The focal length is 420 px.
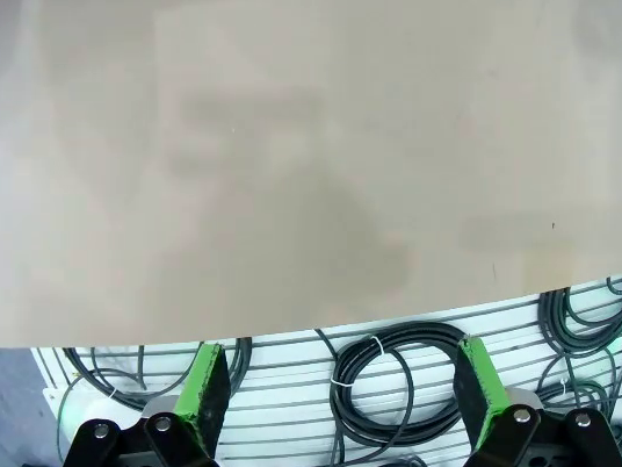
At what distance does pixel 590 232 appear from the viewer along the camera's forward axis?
0.27 m

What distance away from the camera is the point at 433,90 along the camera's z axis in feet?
0.79

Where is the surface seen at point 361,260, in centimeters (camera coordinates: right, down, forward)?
(3.3, 1.8, 27.2)

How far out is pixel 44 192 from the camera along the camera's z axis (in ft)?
0.84

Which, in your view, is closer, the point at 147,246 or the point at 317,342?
the point at 147,246

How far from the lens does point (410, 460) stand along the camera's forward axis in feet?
1.64

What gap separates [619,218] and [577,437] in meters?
0.27

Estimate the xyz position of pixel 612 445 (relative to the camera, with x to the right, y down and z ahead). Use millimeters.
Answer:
(71, 50, 71)

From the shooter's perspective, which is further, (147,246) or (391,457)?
(391,457)

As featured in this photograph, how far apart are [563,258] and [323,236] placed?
0.599ft

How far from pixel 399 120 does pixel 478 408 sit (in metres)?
0.19

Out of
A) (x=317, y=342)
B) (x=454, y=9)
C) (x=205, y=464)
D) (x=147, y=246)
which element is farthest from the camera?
(x=317, y=342)

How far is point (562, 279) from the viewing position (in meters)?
0.28

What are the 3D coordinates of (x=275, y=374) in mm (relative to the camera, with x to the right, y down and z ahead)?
(-42, 162, 461)

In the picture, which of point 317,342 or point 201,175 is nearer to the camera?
point 201,175

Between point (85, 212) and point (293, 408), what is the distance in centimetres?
33.9

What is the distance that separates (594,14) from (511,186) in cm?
15.0

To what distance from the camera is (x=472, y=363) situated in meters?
0.12

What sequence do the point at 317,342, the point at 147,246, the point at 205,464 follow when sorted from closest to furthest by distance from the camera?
the point at 205,464
the point at 147,246
the point at 317,342

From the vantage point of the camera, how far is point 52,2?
0.22 metres

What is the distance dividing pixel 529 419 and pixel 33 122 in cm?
31.9

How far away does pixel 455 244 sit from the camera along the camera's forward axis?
0.27m

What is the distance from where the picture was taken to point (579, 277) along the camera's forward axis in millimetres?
279
